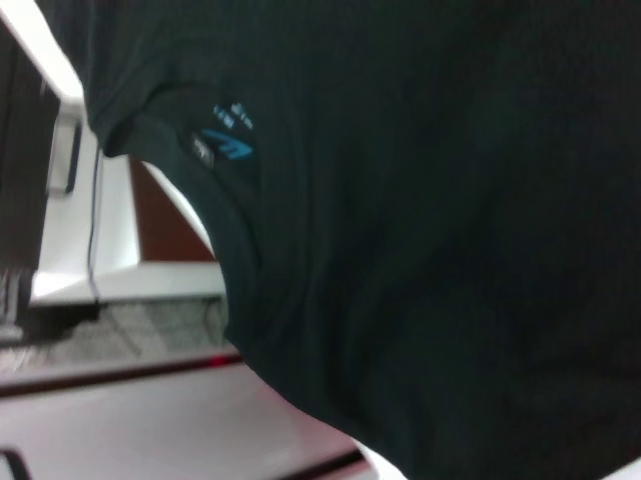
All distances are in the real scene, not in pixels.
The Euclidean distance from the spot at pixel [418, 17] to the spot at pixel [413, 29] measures 0.5 centimetres.
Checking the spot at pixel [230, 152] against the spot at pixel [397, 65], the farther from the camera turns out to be the spot at pixel [230, 152].
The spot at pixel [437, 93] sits 24.2 centimetres from the camera.
